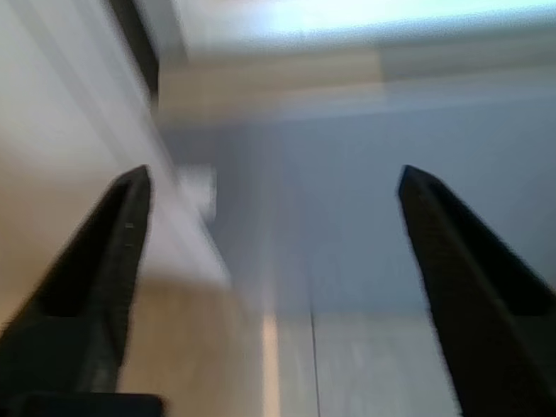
Of the spot at (506,189) and the spot at (220,75), the one with the larger depth is the spot at (506,189).
The depth of the spot at (349,220) is 61.0 centimetres.
Of the spot at (323,232) and the spot at (161,108), nearest the camera position is the spot at (161,108).
